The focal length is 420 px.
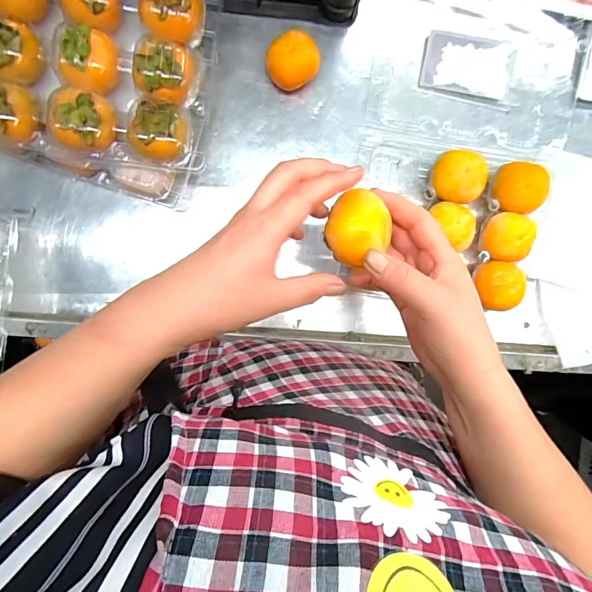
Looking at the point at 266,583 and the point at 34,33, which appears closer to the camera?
the point at 266,583

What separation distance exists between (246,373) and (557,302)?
383 mm

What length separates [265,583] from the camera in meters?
0.149

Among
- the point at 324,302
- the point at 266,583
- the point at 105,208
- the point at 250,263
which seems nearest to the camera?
the point at 266,583

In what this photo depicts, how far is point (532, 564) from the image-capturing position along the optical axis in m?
0.180

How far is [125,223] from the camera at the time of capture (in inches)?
18.11

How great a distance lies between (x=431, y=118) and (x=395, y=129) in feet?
0.142

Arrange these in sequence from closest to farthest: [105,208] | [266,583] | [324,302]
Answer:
[266,583] < [105,208] < [324,302]

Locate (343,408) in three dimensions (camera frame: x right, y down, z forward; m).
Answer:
(0.035, 0.083, 0.306)

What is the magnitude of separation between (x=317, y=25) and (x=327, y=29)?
0.045 ft

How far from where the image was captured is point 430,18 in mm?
499

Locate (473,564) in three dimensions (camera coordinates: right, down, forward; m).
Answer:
(0.074, 0.111, 0.172)

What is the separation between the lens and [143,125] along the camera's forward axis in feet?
1.207

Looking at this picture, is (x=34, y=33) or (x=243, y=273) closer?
(x=243, y=273)

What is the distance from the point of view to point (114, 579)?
143 mm

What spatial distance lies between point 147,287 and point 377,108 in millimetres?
338

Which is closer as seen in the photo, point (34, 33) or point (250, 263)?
point (250, 263)

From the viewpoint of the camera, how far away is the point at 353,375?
363 mm

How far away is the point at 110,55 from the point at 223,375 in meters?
0.298

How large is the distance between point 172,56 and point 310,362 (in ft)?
0.966

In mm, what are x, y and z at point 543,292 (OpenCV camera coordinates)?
(292, -4, 491)

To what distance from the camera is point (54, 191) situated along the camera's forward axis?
1.504 feet

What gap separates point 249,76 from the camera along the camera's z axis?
1.527 ft
